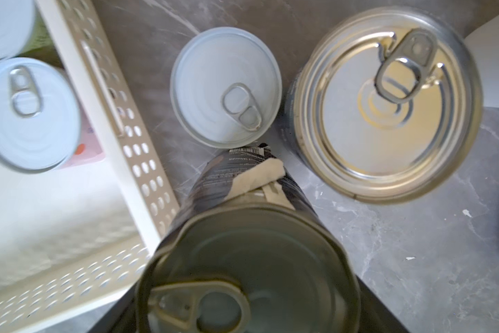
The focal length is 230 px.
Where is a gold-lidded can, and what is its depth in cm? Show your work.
Pixel: (386, 102)
Opposite edges: (310, 55), (465, 157)
Apparent size = √((465 - 310)² + (157 - 55)²) = 186 px
Real size ≈ 8.4 cm
Distance from the camera = focal length · real size / apparent size = 230 · 8.4 / 186 = 10.4 cm
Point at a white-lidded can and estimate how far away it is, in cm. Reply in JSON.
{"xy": [225, 87], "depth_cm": 15.6}
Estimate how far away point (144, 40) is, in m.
0.210
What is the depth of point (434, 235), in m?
0.224
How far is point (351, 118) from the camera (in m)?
0.109
